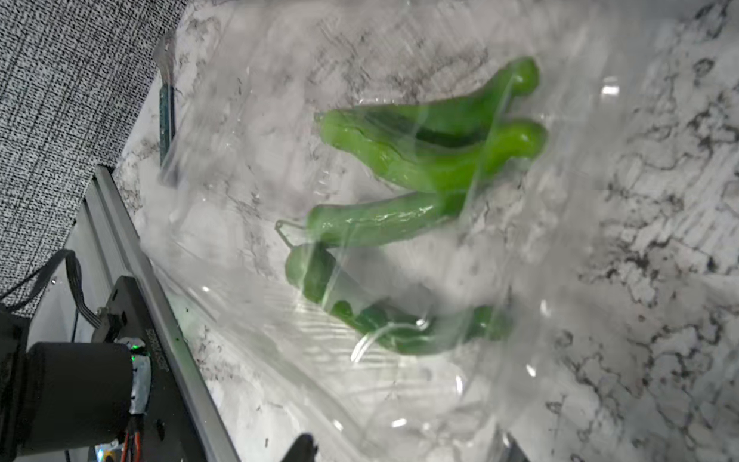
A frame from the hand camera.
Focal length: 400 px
<question>Could you check if the point at (645, 15) is closer to the camera than 30cm?</question>
<answer>Yep.</answer>
<question>Checking: how far is the point at (188, 15) from my camera right now? Roughly is fine.</question>
<answer>~48cm.</answer>
<question>Give the depth of the point at (400, 363) relative to the camera. Roughly is fine.</question>
<answer>~17cm.</answer>
<question>Give me the range from the camera to the point at (544, 386). Roughly is fine.</question>
<answer>~13cm.</answer>
